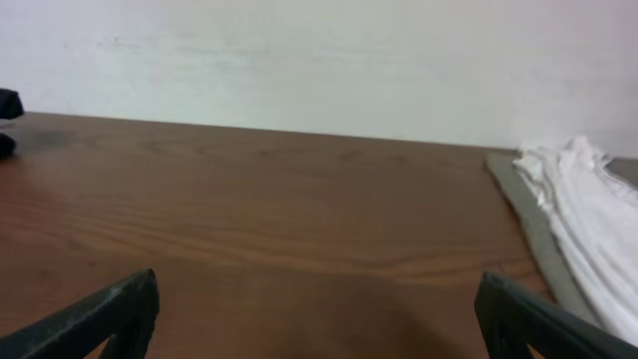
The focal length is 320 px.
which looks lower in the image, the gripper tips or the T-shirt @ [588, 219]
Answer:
the gripper tips
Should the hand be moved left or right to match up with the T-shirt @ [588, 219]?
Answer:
right
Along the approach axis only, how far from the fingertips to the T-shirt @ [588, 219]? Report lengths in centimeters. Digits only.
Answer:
25.5
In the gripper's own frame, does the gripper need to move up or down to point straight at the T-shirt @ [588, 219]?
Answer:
down
